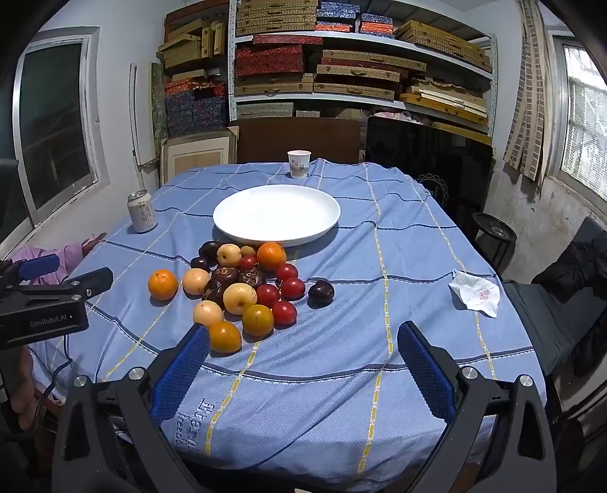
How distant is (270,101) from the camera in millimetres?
1318

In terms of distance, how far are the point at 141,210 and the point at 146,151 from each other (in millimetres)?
1390

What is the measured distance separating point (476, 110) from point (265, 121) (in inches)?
59.52

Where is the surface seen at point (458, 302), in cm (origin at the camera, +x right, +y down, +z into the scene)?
(23.0, 6.6, 29.3)

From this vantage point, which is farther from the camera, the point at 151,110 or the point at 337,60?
the point at 151,110

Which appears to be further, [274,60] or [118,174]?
[118,174]

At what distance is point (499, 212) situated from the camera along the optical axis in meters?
1.249

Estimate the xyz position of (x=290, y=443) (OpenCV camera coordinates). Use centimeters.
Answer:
(-1.2, 16.0, 15.5)

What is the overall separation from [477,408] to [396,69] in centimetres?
175.5

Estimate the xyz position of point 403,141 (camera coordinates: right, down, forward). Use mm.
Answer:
(624, -739, 1249)

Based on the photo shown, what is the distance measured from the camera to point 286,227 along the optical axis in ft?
1.484

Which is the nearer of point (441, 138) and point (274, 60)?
point (274, 60)

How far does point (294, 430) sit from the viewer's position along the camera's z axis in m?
0.164

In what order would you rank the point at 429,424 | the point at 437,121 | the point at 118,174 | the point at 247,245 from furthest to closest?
the point at 437,121
the point at 118,174
the point at 247,245
the point at 429,424

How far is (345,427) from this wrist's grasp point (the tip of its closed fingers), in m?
0.125

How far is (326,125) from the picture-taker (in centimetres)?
133.6

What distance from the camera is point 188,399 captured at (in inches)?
7.24

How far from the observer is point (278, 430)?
164 millimetres

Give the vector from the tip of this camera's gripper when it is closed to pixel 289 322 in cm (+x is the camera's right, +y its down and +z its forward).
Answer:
(-1.9, 3.9, 14.0)

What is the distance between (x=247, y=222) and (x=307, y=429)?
0.391 meters

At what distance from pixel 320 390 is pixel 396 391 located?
0.078m

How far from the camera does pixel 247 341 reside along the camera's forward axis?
253 millimetres

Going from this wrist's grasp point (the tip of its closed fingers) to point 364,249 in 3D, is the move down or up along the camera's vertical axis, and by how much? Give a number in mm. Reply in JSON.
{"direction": "up", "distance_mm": 53}

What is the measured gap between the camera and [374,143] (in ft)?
4.244

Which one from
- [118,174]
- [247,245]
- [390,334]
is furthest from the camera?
[118,174]

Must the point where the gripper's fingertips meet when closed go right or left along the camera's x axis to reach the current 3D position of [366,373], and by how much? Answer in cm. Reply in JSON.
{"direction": "right", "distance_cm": 6.0}

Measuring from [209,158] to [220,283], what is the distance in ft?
4.773
